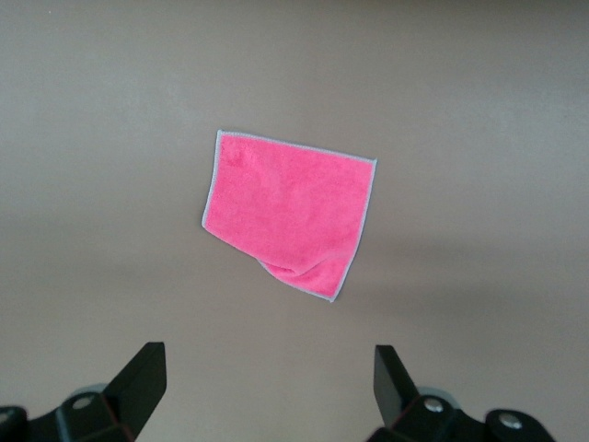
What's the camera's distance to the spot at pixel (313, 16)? It's roughly 19.8 inches from the lens.
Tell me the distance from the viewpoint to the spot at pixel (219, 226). It's roughly 21.9 inches from the lens.
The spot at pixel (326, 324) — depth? Depth: 22.9 inches.
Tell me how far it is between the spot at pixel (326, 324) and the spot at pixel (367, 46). About 16.9 inches.
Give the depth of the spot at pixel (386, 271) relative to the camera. It's roughly 22.2 inches from the lens.
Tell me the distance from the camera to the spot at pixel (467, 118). 20.5 inches, roughly.
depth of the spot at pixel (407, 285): That's 22.3 inches.
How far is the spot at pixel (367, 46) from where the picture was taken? 20.0 inches or so.
